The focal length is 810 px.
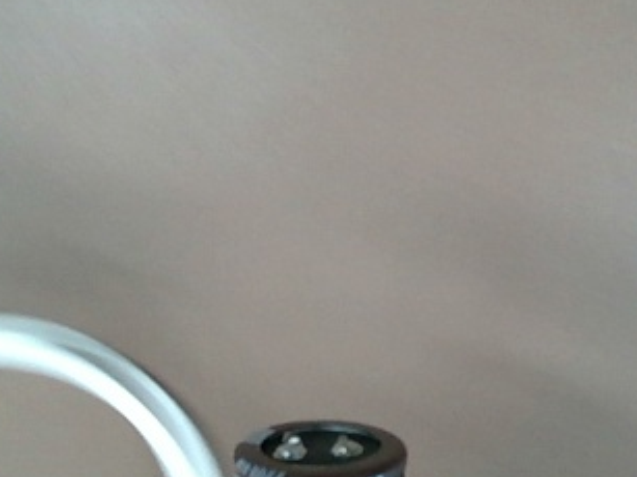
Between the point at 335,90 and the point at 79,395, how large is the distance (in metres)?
0.152

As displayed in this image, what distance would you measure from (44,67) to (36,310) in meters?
0.090

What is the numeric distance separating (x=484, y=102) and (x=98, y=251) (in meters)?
0.153

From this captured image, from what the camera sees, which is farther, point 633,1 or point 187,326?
point 187,326

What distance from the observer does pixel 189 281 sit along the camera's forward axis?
30.5cm

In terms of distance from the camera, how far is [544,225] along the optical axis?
11.52 inches

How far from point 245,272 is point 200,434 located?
0.066 metres

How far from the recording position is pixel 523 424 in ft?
0.999

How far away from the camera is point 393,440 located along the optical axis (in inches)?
5.61

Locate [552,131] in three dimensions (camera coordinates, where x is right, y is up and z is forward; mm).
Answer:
(85, 39, 287)

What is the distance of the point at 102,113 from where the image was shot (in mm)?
298

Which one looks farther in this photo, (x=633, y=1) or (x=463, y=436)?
(x=463, y=436)

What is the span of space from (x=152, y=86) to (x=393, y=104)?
87 mm

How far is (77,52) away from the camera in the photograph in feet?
0.970

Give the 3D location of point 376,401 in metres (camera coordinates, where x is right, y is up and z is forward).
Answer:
(0.023, -0.062, 0.307)

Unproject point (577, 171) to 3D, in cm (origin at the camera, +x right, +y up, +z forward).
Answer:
(9.5, 2.5, 28.9)

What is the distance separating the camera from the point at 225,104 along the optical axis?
294 millimetres

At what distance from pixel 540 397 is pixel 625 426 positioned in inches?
1.39

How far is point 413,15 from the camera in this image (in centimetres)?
28.5

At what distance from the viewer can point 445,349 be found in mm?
302
